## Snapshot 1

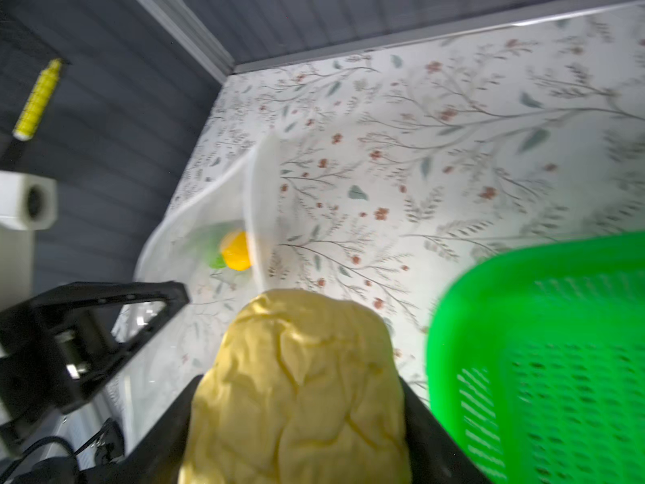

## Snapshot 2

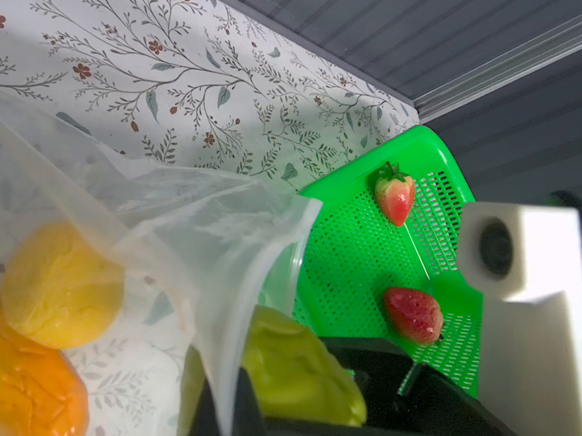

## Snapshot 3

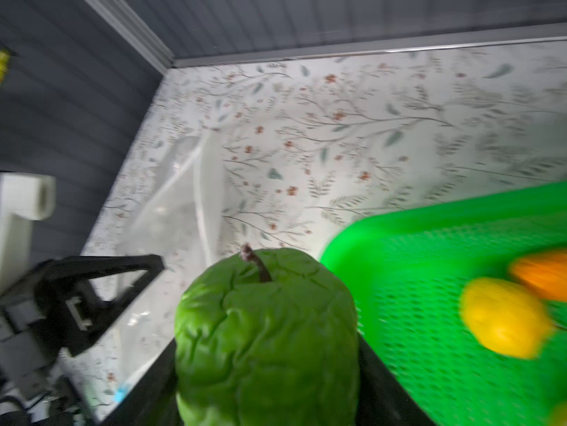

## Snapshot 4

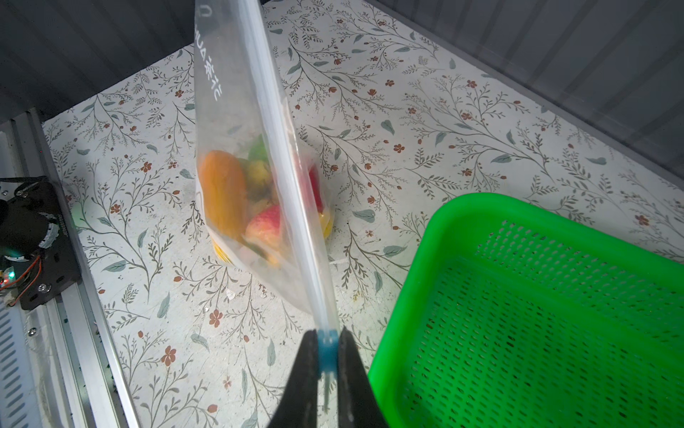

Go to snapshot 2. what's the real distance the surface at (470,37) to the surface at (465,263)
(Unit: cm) 62.0
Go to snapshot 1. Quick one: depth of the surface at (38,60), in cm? 41.2
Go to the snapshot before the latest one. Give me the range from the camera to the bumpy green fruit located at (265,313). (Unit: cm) 6.6
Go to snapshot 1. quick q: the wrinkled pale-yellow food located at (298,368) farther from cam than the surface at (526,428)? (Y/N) N
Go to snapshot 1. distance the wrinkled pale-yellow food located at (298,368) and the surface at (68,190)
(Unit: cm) 66.9
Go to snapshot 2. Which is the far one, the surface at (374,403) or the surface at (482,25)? surface at (482,25)
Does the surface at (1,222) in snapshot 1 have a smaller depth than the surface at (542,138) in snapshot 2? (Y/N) Y
